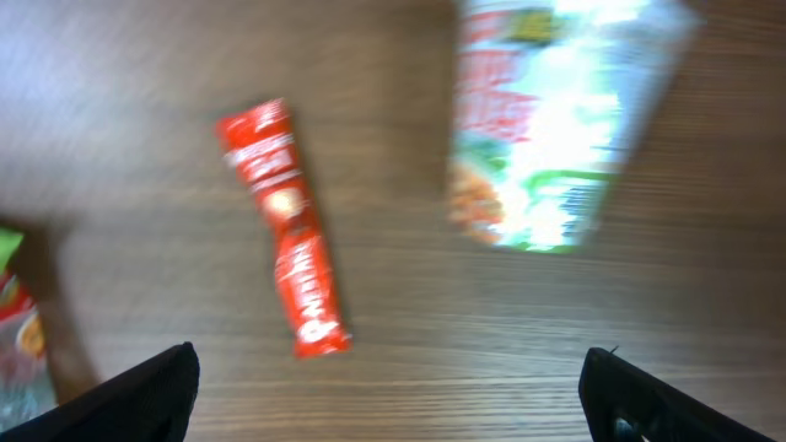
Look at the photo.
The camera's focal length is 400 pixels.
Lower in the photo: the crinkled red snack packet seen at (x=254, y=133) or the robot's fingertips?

the robot's fingertips

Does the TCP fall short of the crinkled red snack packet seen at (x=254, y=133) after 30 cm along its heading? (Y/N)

N

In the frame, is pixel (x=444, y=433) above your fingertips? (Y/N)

N

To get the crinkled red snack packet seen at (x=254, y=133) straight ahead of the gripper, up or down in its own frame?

up

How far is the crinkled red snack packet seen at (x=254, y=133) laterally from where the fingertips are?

7.6 cm to the left

